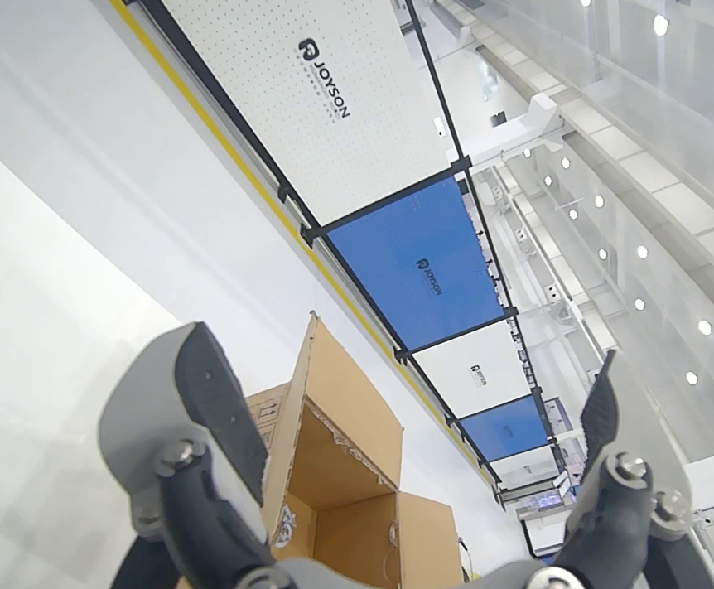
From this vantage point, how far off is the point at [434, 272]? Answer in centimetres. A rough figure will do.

303 cm

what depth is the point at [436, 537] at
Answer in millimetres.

615 mm

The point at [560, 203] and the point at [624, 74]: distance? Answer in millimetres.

2297 mm

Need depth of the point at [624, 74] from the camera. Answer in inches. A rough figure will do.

225 in

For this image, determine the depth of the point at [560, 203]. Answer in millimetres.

7325 mm

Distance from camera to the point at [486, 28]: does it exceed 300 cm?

yes

